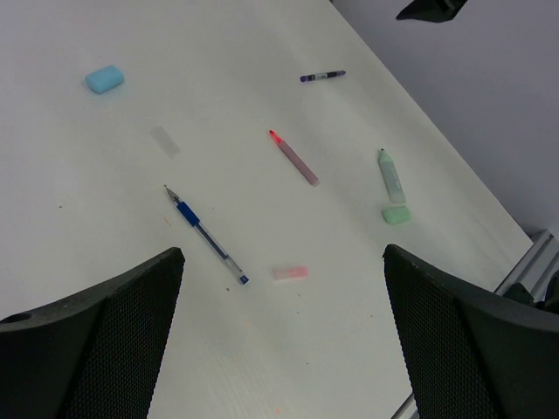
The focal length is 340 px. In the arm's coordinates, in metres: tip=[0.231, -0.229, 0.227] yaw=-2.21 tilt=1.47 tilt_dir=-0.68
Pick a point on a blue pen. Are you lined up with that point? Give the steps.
Blue pen: at (181, 205)
Where the gripper would land if lowered vertically: (190, 350)
Gap right in the image ≈ -0.034 m
Gap up in the image ≈ 0.146 m
Image right, in the arm's axes = (cos(yaw), sin(yaw)) = (cos(-2.21), sin(-2.21)) = (-0.597, -0.803)
Image up, in the arm's axes = (-sin(yaw), cos(yaw)) = (0.803, -0.597)
Move = gap right * image right + gap up * image up = -0.034 * (-0.597, -0.803) + 0.146 * (0.803, -0.597) = (0.138, -0.060) m
New position = tip + move = (0.231, -0.229) + (0.138, -0.060) = (0.369, -0.289) m
Distance to move = sqrt(0.138^2 + (-0.060)^2) = 0.150 m
Lined up (within 0.02 m)? 0.150 >= 0.02, so no
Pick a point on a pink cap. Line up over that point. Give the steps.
Pink cap: at (298, 272)
Where the gripper would land if lowered vertically: (190, 350)
Gap right in the image ≈ 0.110 m
Gap up in the image ≈ 0.095 m
Image right, in the arm's axes = (cos(yaw), sin(yaw)) = (cos(-2.21), sin(-2.21)) = (-0.597, -0.803)
Image up, in the arm's axes = (-sin(yaw), cos(yaw)) = (0.803, -0.597)
Move = gap right * image right + gap up * image up = 0.110 * (-0.597, -0.803) + 0.095 * (0.803, -0.597) = (0.011, -0.145) m
New position = tip + move = (0.231, -0.229) + (0.011, -0.145) = (0.242, -0.374) m
Distance to move = sqrt(0.011^2 + (-0.145)^2) = 0.145 m
Lined up already (within 0.02 m)? 0.145 >= 0.02, so no
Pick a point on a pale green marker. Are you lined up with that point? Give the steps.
Pale green marker: at (393, 183)
Where the gripper would land if lowered vertically: (190, 350)
Gap right in the image ≈ 0.273 m
Gap up in the image ≈ 0.264 m
Image right, in the arm's axes = (cos(yaw), sin(yaw)) = (cos(-2.21), sin(-2.21)) = (-0.597, -0.803)
Image up, in the arm's axes = (-sin(yaw), cos(yaw)) = (0.803, -0.597)
Move = gap right * image right + gap up * image up = 0.273 * (-0.597, -0.803) + 0.264 * (0.803, -0.597) = (0.049, -0.377) m
New position = tip + move = (0.231, -0.229) + (0.049, -0.377) = (0.280, -0.606) m
Distance to move = sqrt(0.049^2 + (-0.377)^2) = 0.380 m
Lined up (within 0.02 m)? 0.380 >= 0.02, so no
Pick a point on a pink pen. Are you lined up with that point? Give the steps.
Pink pen: at (282, 144)
Where the gripper would land if lowered vertically: (190, 350)
Gap right in the image ≈ 0.086 m
Gap up in the image ≈ 0.280 m
Image right, in the arm's axes = (cos(yaw), sin(yaw)) = (cos(-2.21), sin(-2.21)) = (-0.597, -0.803)
Image up, in the arm's axes = (-sin(yaw), cos(yaw)) = (0.803, -0.597)
Move = gap right * image right + gap up * image up = 0.086 * (-0.597, -0.803) + 0.280 * (0.803, -0.597) = (0.173, -0.236) m
New position = tip + move = (0.231, -0.229) + (0.173, -0.236) = (0.404, -0.465) m
Distance to move = sqrt(0.173^2 + (-0.236)^2) = 0.293 m
Lined up (within 0.02 m)? 0.293 >= 0.02, so no
